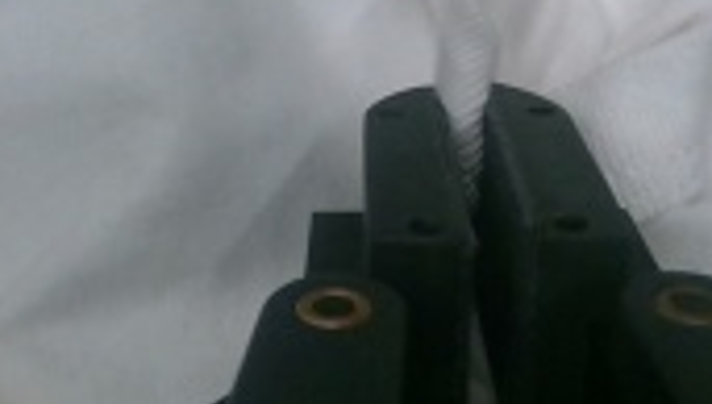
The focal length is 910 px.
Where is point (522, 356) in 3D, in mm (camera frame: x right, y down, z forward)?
(15, 13, 80)

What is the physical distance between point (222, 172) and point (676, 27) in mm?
64

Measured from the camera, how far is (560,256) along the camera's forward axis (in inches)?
3.00

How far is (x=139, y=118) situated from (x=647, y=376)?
7.2cm

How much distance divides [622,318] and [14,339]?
6.6 centimetres

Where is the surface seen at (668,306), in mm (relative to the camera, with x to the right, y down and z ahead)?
(25, 8, 73)

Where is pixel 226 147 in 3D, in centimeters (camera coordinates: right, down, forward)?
(-1.6, -0.7, 11.5)

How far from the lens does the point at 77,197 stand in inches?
4.37

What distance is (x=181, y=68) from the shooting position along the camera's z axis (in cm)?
11.8

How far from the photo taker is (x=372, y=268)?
7.8 cm

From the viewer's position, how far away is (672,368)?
66mm

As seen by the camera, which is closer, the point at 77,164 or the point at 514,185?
the point at 514,185

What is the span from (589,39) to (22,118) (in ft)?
0.249

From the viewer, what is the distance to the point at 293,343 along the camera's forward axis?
0.069 meters

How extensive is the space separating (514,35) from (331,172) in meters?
0.033

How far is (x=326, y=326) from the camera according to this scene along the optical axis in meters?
0.071

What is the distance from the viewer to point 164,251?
108mm

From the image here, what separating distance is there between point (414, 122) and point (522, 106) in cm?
1.3

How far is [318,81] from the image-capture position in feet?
0.399

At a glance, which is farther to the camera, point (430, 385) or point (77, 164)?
point (77, 164)
